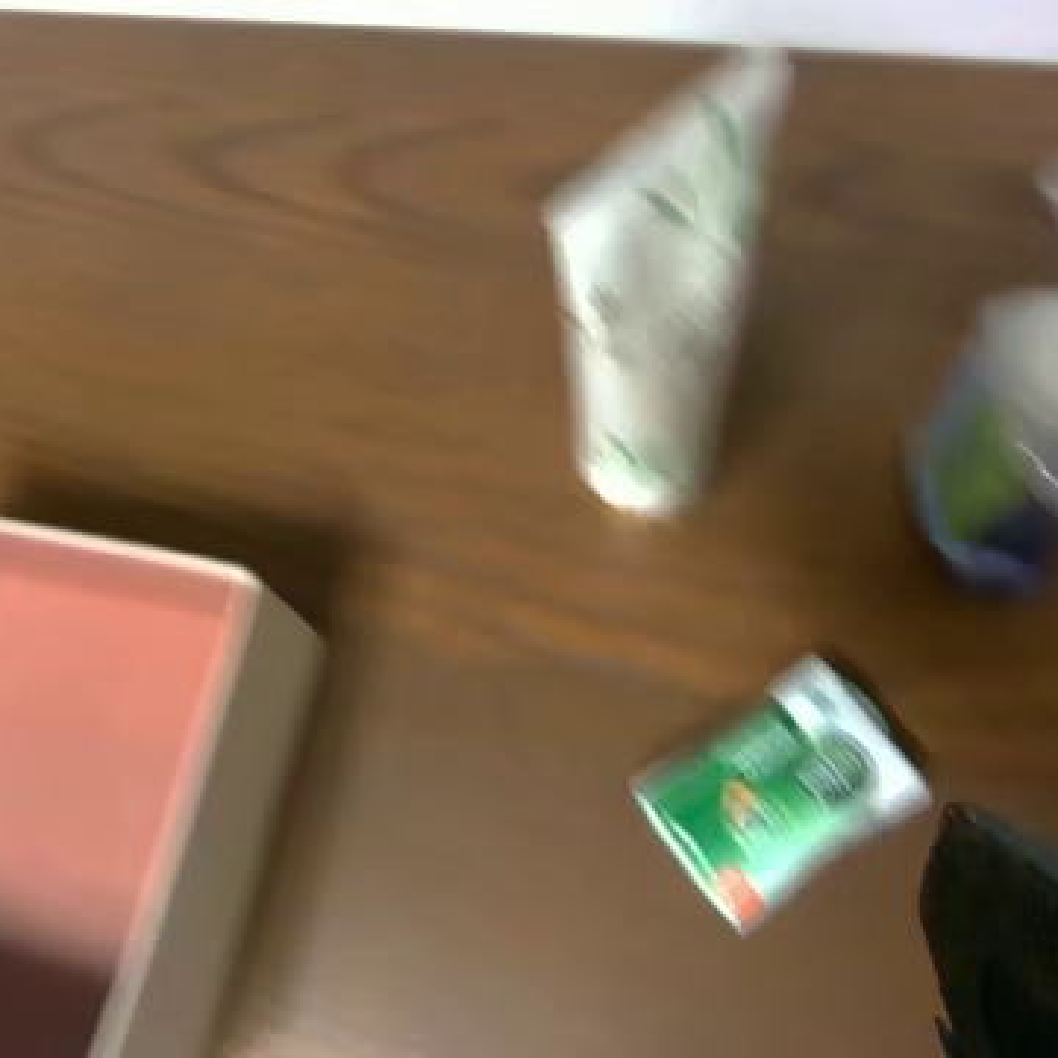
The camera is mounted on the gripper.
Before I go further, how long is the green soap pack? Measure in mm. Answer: 88
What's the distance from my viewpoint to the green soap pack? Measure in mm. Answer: 338
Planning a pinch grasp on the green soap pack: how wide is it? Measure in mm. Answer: 54
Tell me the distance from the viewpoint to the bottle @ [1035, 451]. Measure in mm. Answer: 298
